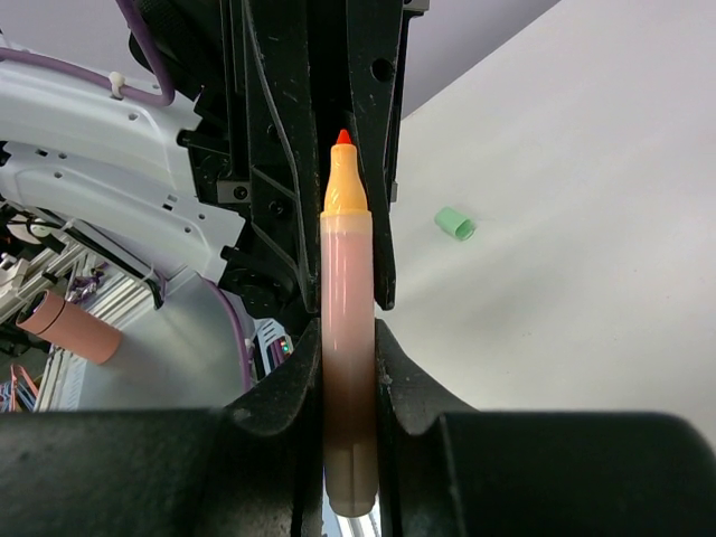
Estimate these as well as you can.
Subtracting the depth of the translucent orange-pink pen at (345, 291) from that of the pale green cap at (455, 224) gives 36.3 centimetres.
Point (634, 308) appears at a camera distance of 33.8 centimetres.
Point (356, 28) sits 14.5 centimetres from the camera.
